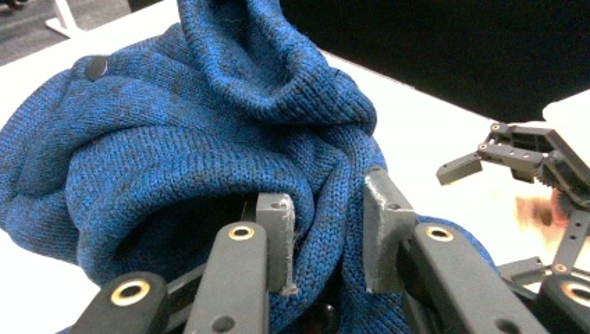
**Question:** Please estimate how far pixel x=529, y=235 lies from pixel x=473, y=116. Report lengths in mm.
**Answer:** 178 mm

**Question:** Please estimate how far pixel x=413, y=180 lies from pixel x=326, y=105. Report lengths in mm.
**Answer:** 243 mm

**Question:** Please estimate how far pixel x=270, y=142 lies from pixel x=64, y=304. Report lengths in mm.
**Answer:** 185 mm

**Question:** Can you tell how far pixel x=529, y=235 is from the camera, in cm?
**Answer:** 27.8 cm

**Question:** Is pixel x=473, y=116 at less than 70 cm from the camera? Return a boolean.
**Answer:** true

